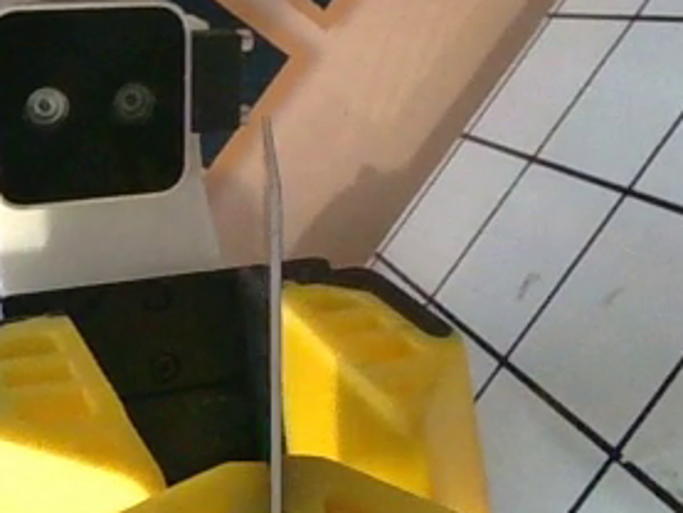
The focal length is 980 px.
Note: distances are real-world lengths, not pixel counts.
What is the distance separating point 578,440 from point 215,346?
0.788 ft

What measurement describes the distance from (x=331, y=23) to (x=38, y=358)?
0.588 metres

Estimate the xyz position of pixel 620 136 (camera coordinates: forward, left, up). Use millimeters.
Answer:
(507, -141, 62)

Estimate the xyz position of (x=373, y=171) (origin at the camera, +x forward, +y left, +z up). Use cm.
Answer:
(74.7, -2.3, 6.6)

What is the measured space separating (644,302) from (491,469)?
0.322 feet

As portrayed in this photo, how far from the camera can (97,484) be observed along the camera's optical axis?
12.8cm

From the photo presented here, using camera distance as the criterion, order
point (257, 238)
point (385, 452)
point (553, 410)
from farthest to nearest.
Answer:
point (257, 238), point (553, 410), point (385, 452)

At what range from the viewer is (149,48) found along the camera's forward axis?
7.76 inches

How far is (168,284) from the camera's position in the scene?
20.5cm

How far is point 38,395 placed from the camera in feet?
0.475

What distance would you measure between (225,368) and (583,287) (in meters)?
0.288

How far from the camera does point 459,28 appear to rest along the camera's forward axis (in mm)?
735

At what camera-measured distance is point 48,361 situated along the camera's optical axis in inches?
6.18

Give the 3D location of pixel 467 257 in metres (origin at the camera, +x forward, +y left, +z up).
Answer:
(0.566, -0.070, 0.000)

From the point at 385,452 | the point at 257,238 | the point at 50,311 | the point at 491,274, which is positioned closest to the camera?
the point at 385,452

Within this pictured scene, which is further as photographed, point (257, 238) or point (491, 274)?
point (257, 238)

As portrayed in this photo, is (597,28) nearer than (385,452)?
No

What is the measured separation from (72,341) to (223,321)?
4.9cm

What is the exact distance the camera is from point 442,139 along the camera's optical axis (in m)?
0.753

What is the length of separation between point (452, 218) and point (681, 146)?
17.5cm

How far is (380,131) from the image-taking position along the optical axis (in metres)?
0.741

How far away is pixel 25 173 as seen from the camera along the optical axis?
19.5 cm
